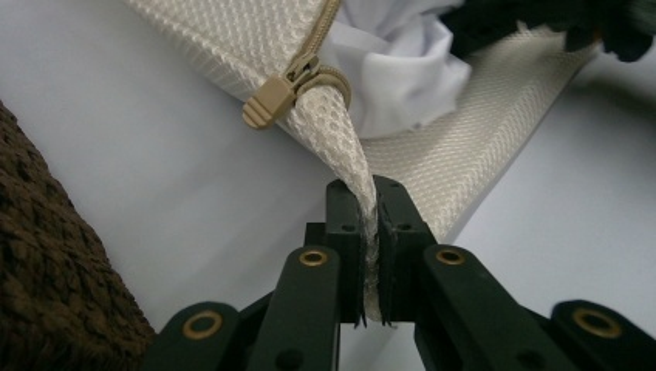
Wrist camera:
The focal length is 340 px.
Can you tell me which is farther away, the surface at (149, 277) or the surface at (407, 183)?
surface at (407, 183)
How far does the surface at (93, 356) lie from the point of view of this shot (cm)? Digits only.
7.2
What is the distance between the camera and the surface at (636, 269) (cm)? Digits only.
13.7
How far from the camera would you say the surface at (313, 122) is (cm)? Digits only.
8.7
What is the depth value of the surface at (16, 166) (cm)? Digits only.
11.1
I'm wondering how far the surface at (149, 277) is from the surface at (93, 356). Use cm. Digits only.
5.9
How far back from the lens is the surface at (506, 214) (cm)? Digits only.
14.9
